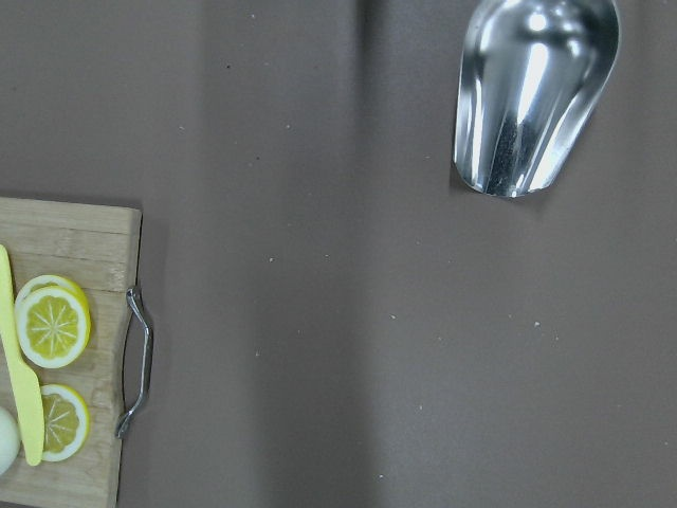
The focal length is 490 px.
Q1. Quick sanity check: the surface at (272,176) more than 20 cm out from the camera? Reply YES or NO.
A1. YES

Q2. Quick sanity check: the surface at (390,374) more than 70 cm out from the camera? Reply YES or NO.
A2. NO

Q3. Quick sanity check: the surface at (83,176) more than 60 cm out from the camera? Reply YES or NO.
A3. NO

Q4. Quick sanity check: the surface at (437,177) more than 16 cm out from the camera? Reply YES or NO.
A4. YES

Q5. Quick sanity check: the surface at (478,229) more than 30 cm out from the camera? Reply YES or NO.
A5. YES

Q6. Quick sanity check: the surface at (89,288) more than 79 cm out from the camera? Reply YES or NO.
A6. NO

